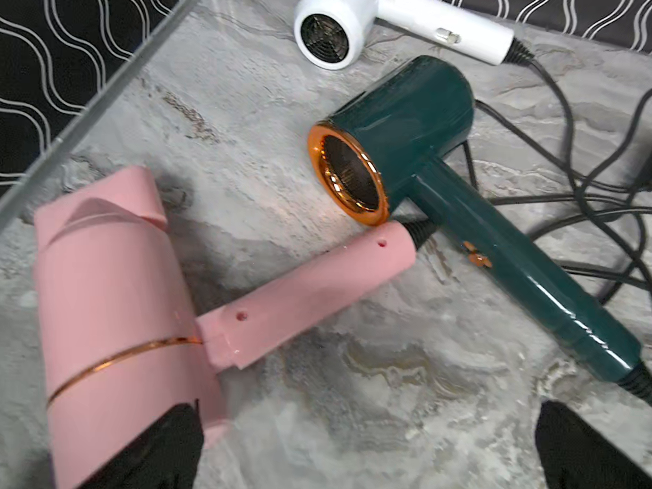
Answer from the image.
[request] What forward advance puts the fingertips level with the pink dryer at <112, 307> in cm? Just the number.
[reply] 7.1
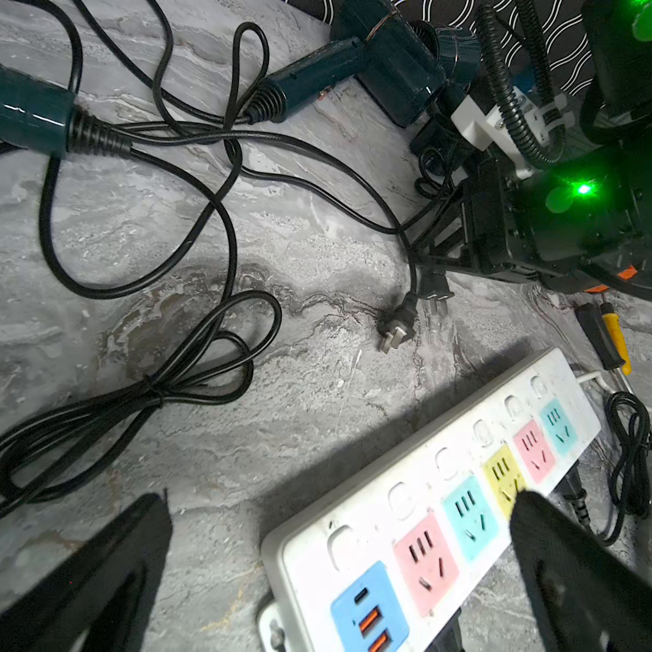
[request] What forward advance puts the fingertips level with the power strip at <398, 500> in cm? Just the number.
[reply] 7.1
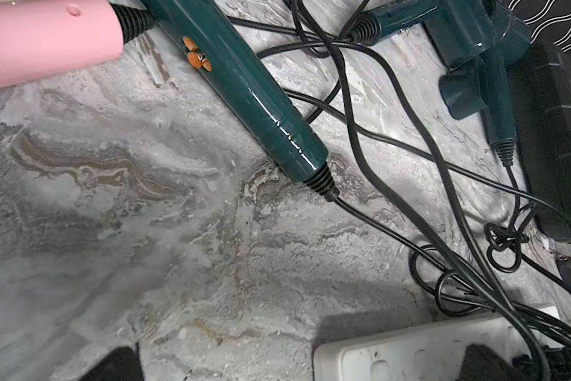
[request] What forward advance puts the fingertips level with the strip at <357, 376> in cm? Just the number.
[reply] 6.5
